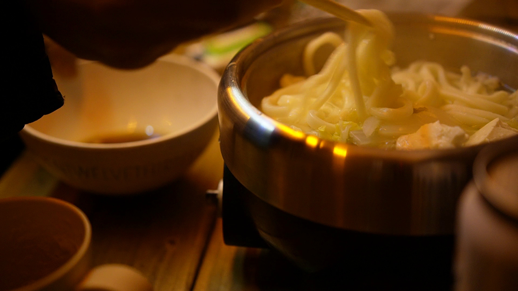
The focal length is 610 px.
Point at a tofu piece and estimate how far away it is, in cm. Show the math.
Pixel: (433, 138)
Edges: (395, 142), (467, 134)
Apparent size = √((467 - 395)² + (142 - 134)²) = 72 px
True size ≈ 4.8 cm
Distance = focal length × true size / apparent size = 610 × 4.8 / 72 = 40.7 cm
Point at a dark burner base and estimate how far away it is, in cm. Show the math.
Pixel: (333, 249)
Edges: (223, 221), (452, 278)
Apparent size = √((452 - 223)² + (278 - 221)²) = 236 px
True size ≈ 16.1 cm
Distance = focal length × true size / apparent size = 610 × 16.1 / 236 = 41.6 cm
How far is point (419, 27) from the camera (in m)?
0.556
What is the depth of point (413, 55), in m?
0.582
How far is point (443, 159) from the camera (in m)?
0.370
